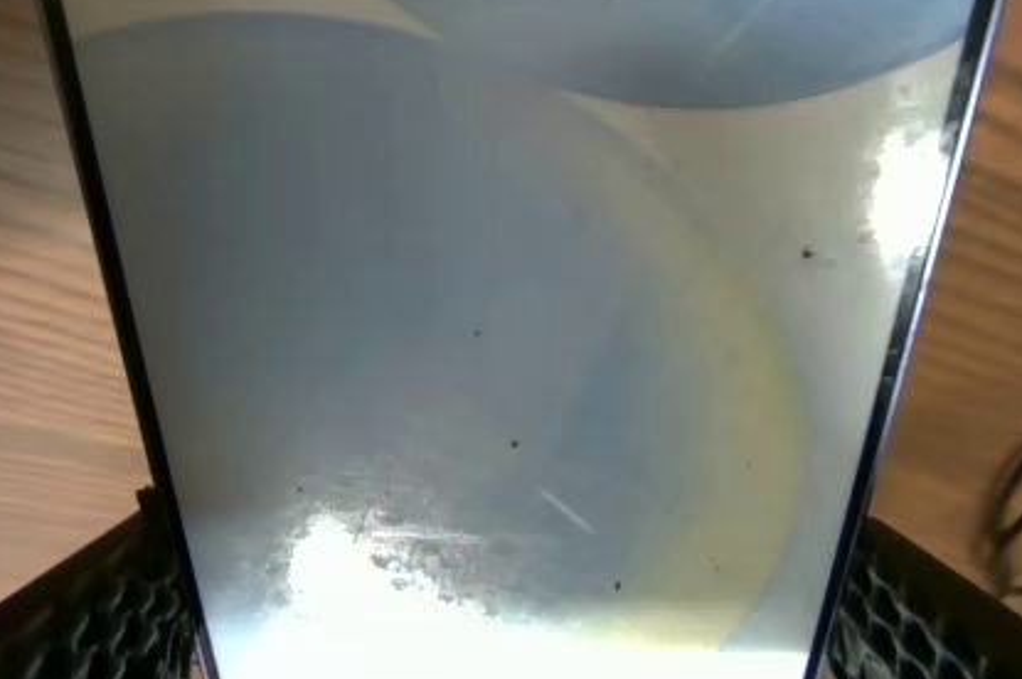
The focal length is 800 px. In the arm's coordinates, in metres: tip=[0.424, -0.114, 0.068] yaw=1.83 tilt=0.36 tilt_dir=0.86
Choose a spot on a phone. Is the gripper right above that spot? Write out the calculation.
Phone: pixel (518, 84)
Where the gripper would land: (516, 552)
Gap right in the picture ≈ 0.002 m
Gap up in the picture ≈ 0.056 m
Picture right, in the arm's axes = (cos(yaw), sin(yaw)) = (cos(1.83), sin(1.83)) = (-0.256, 0.967)
Picture up, in the arm's axes = (-sin(yaw), cos(yaw)) = (-0.967, -0.256)
Move = gap right · picture right + gap up · picture up = 0.002 · (-0.256, 0.967) + 0.056 · (-0.967, -0.256) = (-0.055, -0.012) m
New position = tip + move = (0.424, -0.114) + (-0.055, -0.012) = (0.369, -0.126) m
Length of the move = √((-0.055)² + (-0.012)²) = 0.056 m
Lined up (within 0.02 m)? 0.056 ≥ 0.02, so no
